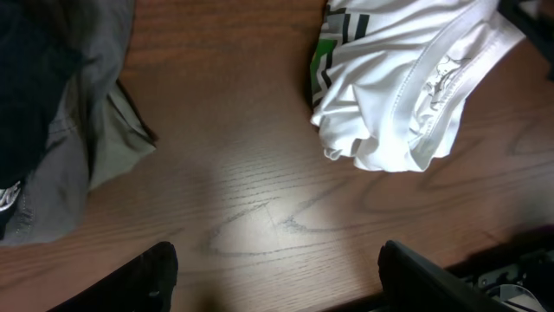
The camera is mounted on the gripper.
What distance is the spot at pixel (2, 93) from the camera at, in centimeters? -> The camera is 18.0 centimeters from the spot at pixel (2, 93).
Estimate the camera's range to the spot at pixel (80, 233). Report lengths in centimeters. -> Roughly 31.9 centimeters.
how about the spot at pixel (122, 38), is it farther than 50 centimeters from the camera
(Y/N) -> N
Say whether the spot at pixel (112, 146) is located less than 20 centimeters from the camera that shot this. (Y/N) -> N
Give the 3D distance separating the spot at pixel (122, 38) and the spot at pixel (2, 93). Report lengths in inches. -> I'd say 4.1 inches.
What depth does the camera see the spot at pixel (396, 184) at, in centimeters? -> Roughly 37.8 centimeters.
